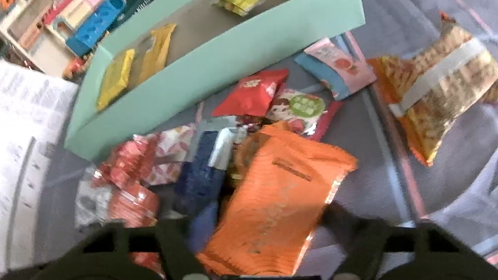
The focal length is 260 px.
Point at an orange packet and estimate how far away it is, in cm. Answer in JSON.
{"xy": [272, 214], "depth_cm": 13.5}
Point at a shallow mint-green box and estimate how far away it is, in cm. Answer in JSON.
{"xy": [217, 46], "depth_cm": 21.5}
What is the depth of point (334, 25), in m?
0.225
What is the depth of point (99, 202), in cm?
21.7
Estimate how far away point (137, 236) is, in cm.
7.7
